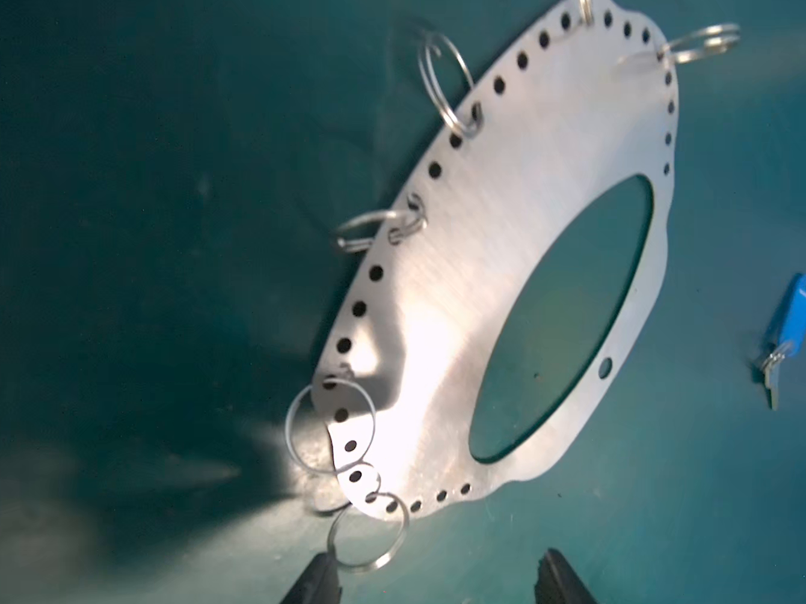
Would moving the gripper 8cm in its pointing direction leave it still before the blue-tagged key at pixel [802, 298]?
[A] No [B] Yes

B

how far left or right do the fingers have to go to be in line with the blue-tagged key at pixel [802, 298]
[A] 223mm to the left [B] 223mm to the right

B

